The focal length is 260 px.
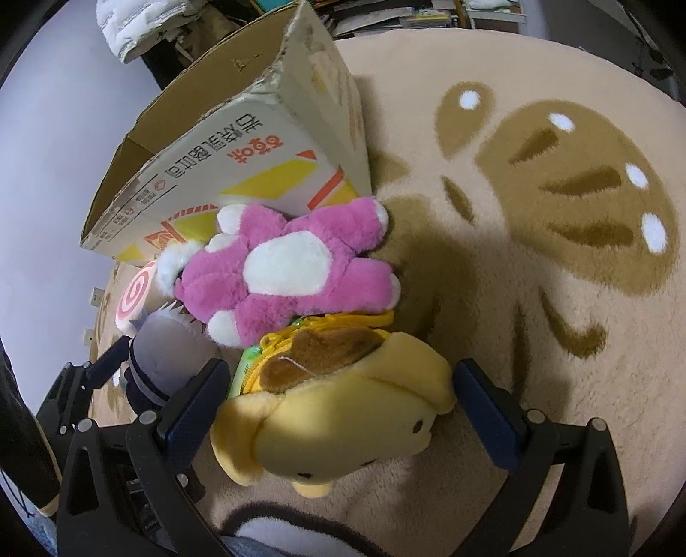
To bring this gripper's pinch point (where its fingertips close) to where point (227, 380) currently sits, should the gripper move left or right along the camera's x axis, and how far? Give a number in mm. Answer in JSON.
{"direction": "left", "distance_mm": 51}

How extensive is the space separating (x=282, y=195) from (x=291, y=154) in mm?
32

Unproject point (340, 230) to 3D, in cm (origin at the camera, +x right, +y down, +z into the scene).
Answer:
(-0.1, -2.7, 13.0)

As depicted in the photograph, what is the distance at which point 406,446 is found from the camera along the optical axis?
0.296 feet

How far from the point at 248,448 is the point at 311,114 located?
0.134 metres

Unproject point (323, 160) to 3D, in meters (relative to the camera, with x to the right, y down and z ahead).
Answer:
(-0.008, -0.055, 0.108)

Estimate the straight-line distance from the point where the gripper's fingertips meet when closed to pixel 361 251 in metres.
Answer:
0.055

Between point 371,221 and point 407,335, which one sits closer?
point 407,335

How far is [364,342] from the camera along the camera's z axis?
93 mm

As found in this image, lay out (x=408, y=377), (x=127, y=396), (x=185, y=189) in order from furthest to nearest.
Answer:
(x=127, y=396) > (x=185, y=189) > (x=408, y=377)

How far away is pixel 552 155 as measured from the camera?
0.115 metres

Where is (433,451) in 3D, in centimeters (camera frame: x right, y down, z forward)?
(4.7, 8.6, 11.0)

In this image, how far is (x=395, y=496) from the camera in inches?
4.31

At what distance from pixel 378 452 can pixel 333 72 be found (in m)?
0.198

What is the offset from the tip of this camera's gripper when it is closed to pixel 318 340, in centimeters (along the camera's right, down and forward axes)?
(-0.9, -1.6, -3.6)

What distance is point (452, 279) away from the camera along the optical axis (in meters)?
0.129

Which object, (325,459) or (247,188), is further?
(247,188)

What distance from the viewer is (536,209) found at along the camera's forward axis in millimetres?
115

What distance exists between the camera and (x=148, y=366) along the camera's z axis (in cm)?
12.8

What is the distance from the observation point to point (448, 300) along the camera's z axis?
0.417 feet

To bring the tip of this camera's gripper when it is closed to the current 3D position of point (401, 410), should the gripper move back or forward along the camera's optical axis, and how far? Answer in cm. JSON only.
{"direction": "back", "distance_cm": 4.4}

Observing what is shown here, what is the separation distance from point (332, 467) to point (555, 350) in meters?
0.114

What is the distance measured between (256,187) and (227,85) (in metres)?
0.151

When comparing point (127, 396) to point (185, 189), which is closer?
point (185, 189)

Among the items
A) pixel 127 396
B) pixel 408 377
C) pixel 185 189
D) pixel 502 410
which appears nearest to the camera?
pixel 502 410

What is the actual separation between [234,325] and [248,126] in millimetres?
88

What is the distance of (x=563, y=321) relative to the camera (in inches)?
3.79
